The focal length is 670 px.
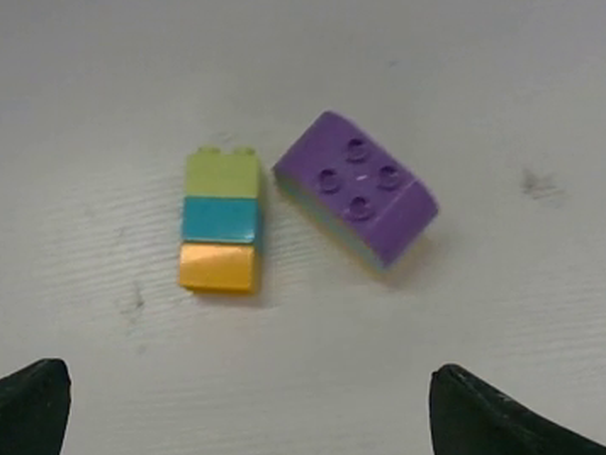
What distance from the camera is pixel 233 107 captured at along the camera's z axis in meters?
0.33

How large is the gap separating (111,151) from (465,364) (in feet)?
0.64

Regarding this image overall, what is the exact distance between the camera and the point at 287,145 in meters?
0.32

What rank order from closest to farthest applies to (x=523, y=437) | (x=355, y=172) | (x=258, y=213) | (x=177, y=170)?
(x=523, y=437), (x=355, y=172), (x=258, y=213), (x=177, y=170)

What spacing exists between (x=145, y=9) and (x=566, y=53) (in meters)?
0.20

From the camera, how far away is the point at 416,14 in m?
0.33

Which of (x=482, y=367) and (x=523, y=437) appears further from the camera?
(x=482, y=367)

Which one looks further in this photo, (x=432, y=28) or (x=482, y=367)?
(x=432, y=28)

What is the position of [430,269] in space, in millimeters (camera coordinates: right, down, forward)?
(58, 20, 308)

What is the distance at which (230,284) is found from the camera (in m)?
0.28

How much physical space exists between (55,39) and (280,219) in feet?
0.48

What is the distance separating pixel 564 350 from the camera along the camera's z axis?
29.9 centimetres

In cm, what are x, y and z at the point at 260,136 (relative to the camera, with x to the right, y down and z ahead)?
(-2.0, -4.3, 32.3)

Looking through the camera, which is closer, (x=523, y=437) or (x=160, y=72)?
(x=523, y=437)

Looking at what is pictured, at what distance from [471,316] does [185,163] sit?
0.15m

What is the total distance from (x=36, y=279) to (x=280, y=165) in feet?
0.45

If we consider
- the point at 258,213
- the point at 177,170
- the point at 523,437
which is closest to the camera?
the point at 523,437

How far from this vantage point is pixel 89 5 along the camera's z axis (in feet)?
1.11

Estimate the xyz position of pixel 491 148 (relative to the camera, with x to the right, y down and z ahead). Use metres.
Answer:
(0.087, -0.036, 0.319)

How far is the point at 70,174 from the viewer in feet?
1.05

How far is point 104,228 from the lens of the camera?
1.035ft

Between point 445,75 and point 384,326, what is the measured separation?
123 mm

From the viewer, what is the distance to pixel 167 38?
0.33 m
